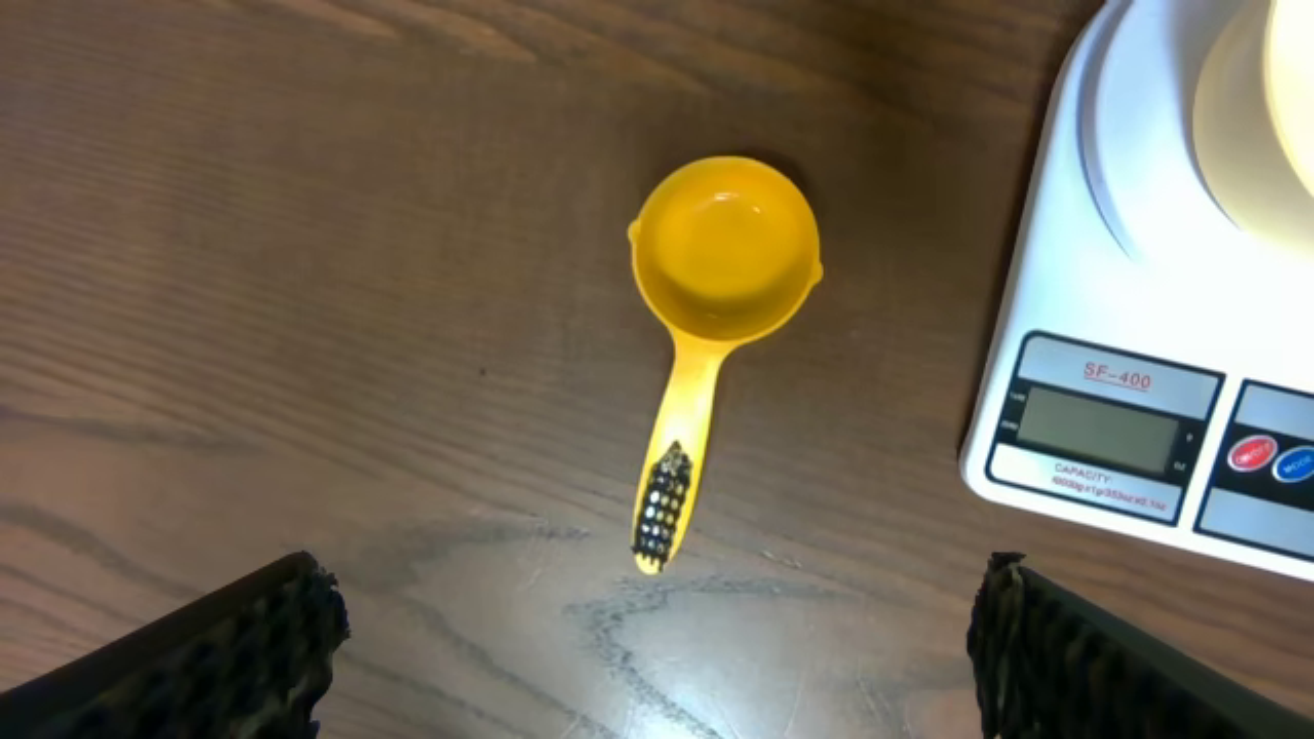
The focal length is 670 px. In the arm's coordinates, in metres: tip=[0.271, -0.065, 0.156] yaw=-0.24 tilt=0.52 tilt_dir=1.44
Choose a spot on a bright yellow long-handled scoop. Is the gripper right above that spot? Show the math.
Bright yellow long-handled scoop: at (707, 308)
Spot straight below the gripper: (685, 486)
Error right in the image: about 0.007 m
Error up in the image: about 0.067 m
Image right, in the arm's axes = (cos(yaw), sin(yaw)) = (cos(-0.24), sin(-0.24)) = (0.971, -0.238)
Image up, in the arm's axes = (-sin(yaw), cos(yaw)) = (0.238, 0.971)
Move = error right * image right + error up * image up = 0.007 * (0.971, -0.238) + 0.067 * (0.238, 0.971) = (0.023, 0.063) m
New position = tip + move = (0.271, -0.065) + (0.023, 0.063) = (0.294, -0.002) m
Length of the move = sqrt(0.023^2 + 0.063^2) = 0.067 m
Lined up (within 0.02 m)? 0.067 >= 0.02, so no
